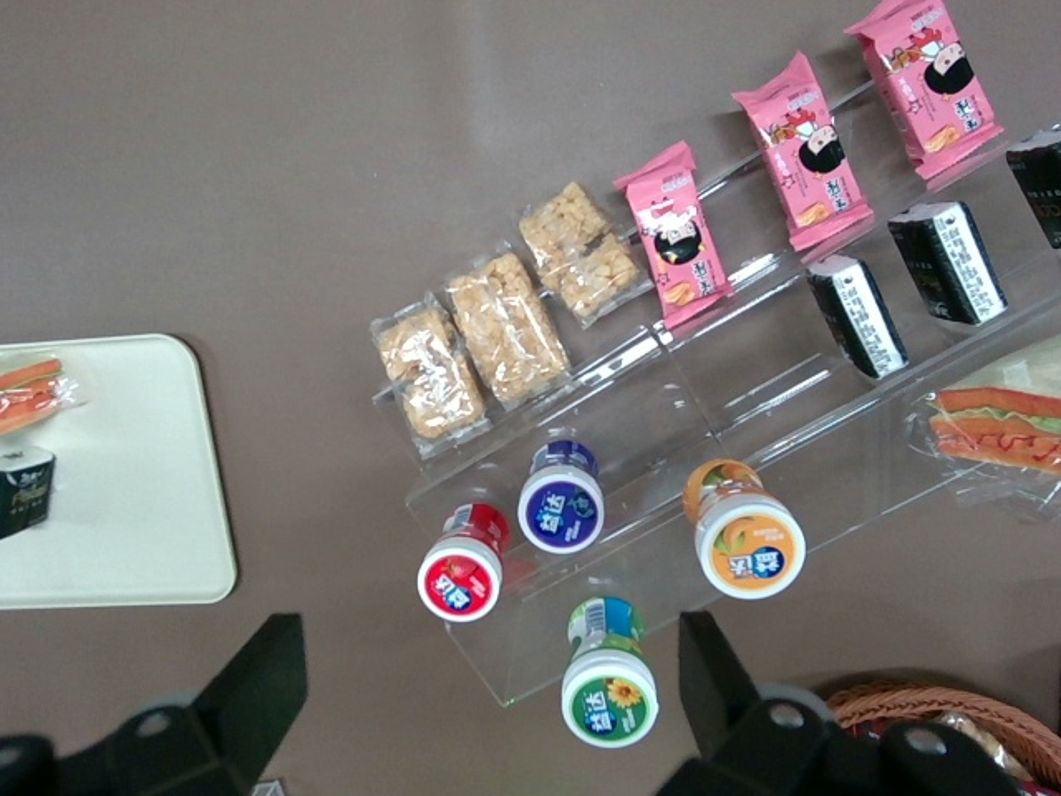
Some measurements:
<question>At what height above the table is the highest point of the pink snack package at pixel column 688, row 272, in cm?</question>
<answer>Approximately 6.6 cm.</answer>
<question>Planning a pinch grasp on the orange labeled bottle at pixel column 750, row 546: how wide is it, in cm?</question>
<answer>Approximately 5.1 cm.</answer>
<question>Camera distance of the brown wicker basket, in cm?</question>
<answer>Approximately 54.3 cm.</answer>
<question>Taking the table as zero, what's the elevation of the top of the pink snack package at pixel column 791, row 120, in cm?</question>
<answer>Approximately 6.7 cm.</answer>
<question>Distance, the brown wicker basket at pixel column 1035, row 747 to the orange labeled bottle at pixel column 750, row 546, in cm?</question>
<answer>Approximately 43.7 cm.</answer>
